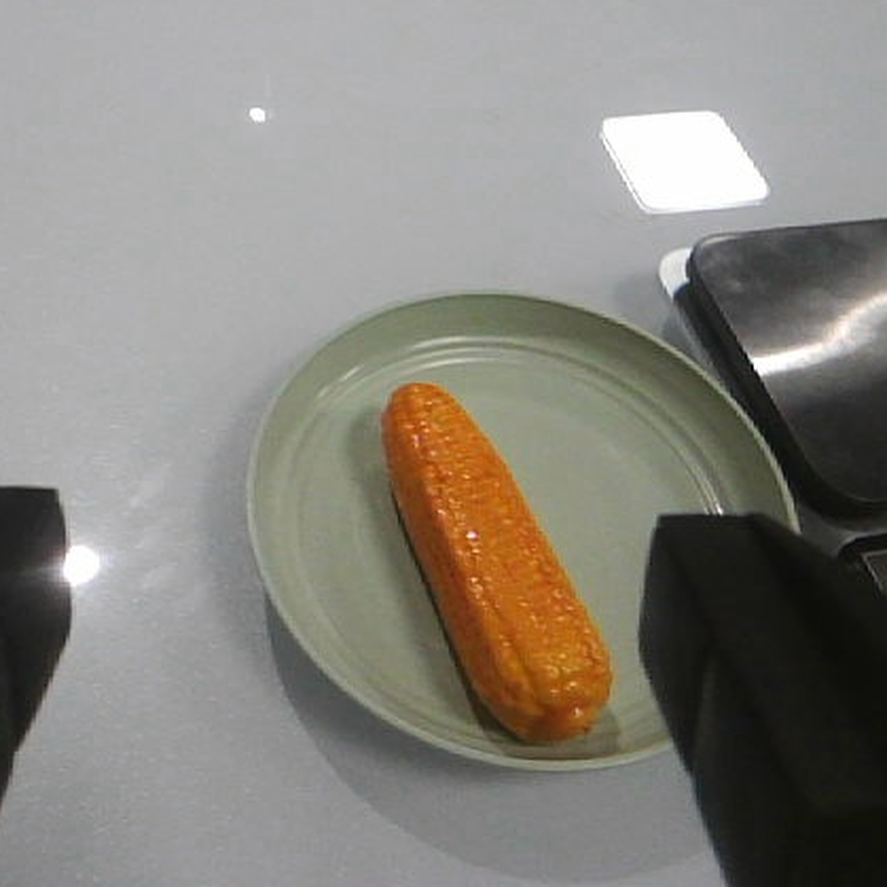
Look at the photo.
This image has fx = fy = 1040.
Input: From which side should air be blown at the scale at <869, 341> to move it toward the photo's middle, right or left?
Output: Right
Input: Hooking the scale at <869, 341> and towing it leftward across the picture would take it which way, toward the centre or away from the centre?
Output: Toward the centre
